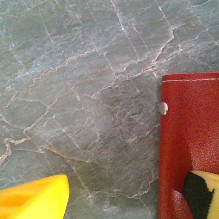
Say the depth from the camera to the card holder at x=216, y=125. Around 0.086 m.
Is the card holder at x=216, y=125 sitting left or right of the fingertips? Hmm, right.
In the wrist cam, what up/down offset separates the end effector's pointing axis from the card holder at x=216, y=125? It's 0.029 m up.
